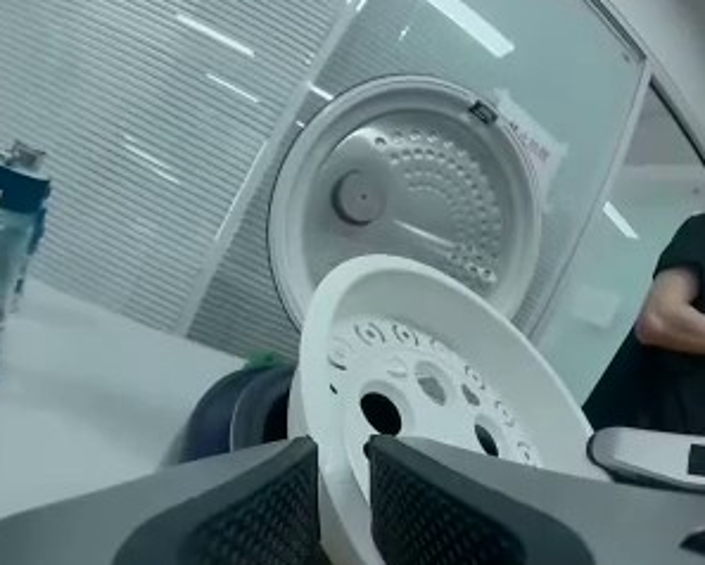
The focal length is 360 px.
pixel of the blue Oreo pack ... Not visible
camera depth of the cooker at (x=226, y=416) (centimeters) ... 16.3
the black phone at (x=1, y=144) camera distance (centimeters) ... No black phone visible
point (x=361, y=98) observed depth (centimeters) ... 25.6
